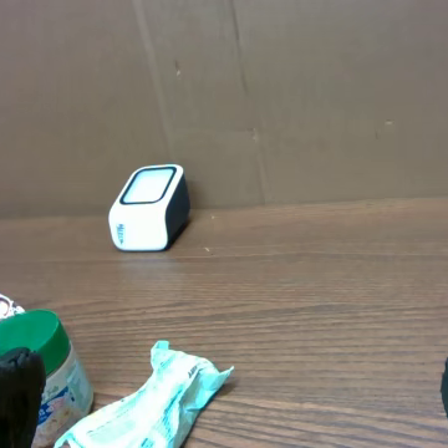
Operator: From the camera's view, can you rule out the green packet at pixel (146, 421) being to the left of the small jar at pixel (32, 330)?
Robot: yes
Operator: If this photo were rotated 90 degrees clockwise, would the green packet at pixel (146, 421) be above or below the small jar at pixel (32, 330)?
Robot: below
